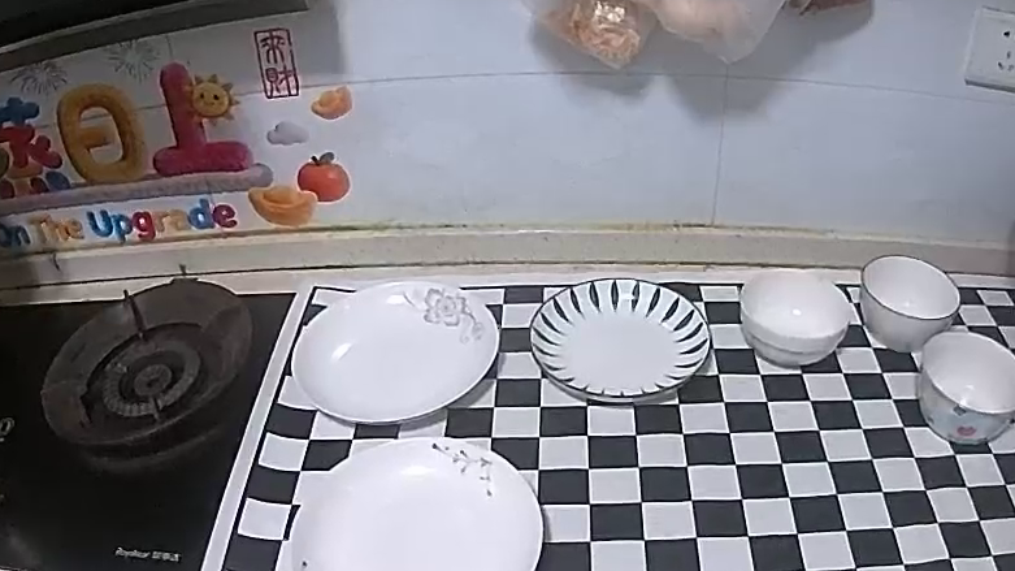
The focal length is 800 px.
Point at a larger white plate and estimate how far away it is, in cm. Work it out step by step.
Pixel: (411, 543)
Edges: (287, 544), (541, 544)
Size in pixels = 541 - 287 = 254 px
True size ≈ 21.2 cm
Distance from the camera = focal length × true size / size in pixels = 800 × 21.2 / 254 = 66.8 cm
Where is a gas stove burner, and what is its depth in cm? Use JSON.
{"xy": [137, 389], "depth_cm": 75.3}
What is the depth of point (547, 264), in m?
0.929
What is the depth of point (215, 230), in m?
0.914
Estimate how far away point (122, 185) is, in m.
0.858
